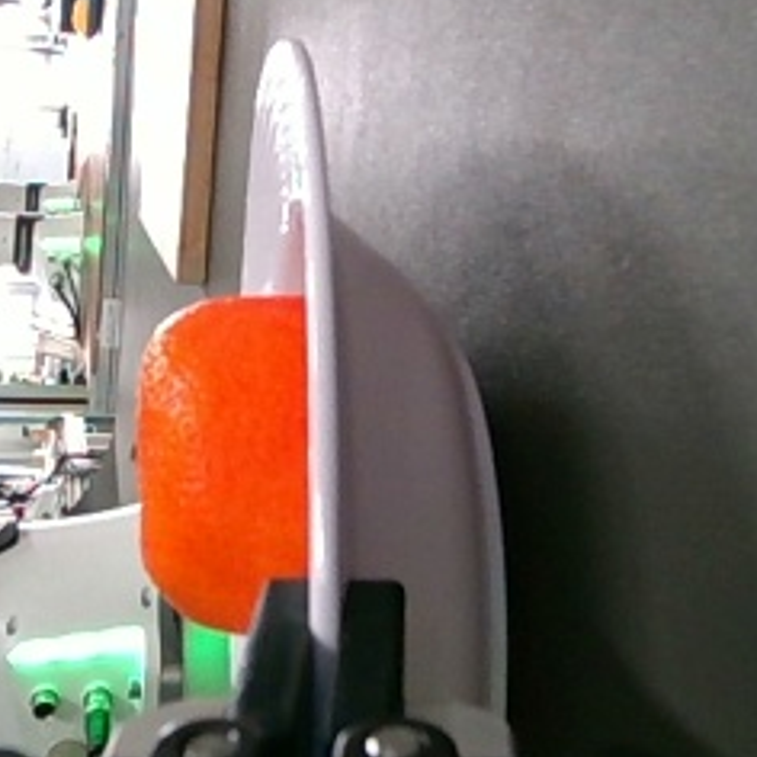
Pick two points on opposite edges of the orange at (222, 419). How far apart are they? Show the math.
Physical span ≈ 5.6 cm
Edge pixels: (222, 299), (222, 627)
Apparent span = 627 − 299 = 328 px
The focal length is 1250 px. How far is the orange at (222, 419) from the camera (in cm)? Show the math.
Distance from the camera = focal length × physical span / apparent span = 1250 × 5.6 / 328 = 21.3 cm
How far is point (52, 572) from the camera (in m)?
0.734
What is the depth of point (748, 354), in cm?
15.7
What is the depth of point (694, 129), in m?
0.173
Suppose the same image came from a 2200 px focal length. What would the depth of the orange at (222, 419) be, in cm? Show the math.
Distance from the camera = focal length × physical span / apparent span = 2200 × 5.6 / 328 = 37.6 cm
